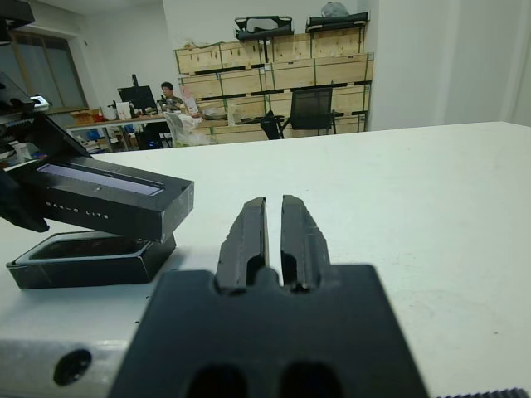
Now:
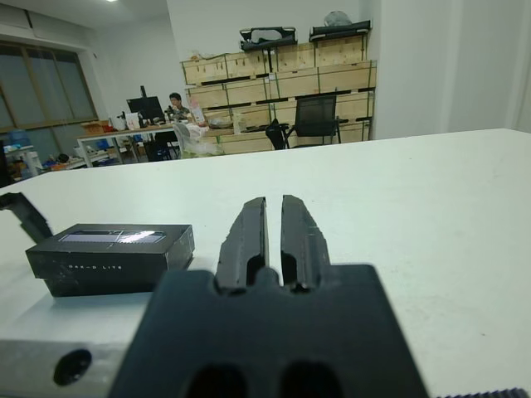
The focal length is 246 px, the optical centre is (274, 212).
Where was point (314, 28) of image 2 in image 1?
[311, 18]
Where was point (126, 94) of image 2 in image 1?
[117, 83]
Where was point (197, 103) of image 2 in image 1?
[190, 93]
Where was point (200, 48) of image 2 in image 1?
[194, 36]
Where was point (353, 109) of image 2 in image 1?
[348, 103]
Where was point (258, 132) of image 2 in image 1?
[253, 124]
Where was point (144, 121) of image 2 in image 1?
[136, 111]
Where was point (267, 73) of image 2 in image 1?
[263, 63]
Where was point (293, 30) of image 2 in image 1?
[289, 19]
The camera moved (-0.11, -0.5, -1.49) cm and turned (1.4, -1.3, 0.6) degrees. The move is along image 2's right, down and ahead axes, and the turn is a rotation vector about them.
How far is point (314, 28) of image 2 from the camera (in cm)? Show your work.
In image 1: (311, 18)
Lens distortion: small
Without the rotation = (311, 18) rotated by (-1.4, 1.3, -0.6) degrees = (314, 27)
Shift in y = 27 - 28 = -1 px, too small to triangulate
Depth by eye ≈ 237.9 cm
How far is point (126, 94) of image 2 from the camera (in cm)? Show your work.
In image 1: (117, 83)
Lens distortion: small
Without the rotation = (117, 83) rotated by (-1.4, 1.3, -0.6) degrees = (125, 94)
Shift in x = 125 - 126 = -1 px, too small to triangulate
Depth by eye ≈ 424.5 cm
